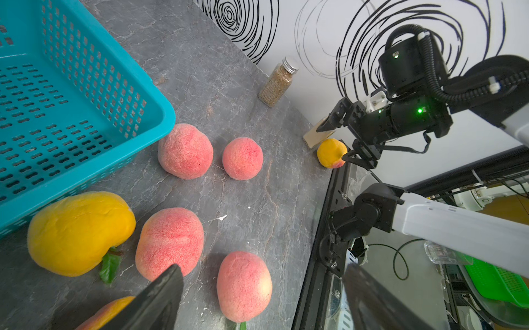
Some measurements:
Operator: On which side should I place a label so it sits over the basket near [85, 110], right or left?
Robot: left
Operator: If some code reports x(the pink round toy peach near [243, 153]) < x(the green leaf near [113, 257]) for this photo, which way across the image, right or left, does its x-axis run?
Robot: left
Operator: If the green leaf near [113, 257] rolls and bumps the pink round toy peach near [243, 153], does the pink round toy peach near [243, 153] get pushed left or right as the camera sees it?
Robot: right
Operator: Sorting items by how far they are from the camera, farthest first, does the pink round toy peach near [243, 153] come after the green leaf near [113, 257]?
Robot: no
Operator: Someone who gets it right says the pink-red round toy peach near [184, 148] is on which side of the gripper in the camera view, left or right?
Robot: left
